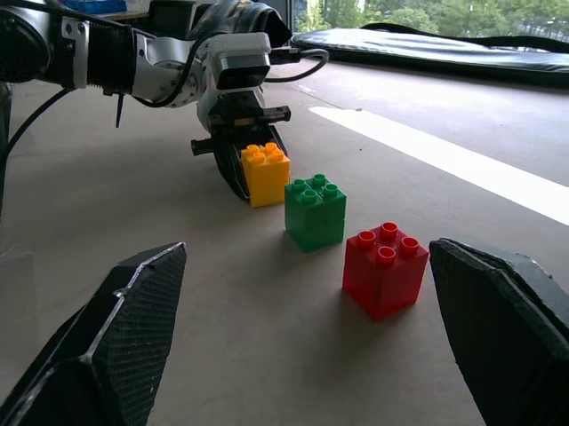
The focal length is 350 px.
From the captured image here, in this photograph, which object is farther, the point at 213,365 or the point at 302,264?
the point at 302,264

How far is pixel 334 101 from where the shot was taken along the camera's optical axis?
488 mm

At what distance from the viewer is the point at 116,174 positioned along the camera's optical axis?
324 mm

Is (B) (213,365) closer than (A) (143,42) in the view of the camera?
Yes

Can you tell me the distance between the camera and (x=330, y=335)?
6.96 inches

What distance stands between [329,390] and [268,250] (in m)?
0.102

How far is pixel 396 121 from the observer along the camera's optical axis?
0.417m

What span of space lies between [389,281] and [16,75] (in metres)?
0.322

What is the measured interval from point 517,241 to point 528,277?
196mm

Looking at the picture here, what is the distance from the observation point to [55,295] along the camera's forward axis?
0.687ft

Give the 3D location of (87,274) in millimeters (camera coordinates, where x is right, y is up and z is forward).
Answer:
(-122, -41, 223)

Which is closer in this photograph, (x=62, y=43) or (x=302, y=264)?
(x=302, y=264)

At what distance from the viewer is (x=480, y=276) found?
73 mm

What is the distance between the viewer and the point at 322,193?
0.759ft

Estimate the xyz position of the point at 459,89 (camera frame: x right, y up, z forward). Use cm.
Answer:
(27.1, 18.4, 51.7)

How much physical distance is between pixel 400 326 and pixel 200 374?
4.03 inches

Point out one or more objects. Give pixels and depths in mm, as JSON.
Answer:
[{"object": "red cube", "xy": [384, 269], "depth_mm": 171}]

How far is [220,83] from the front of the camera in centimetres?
29.0
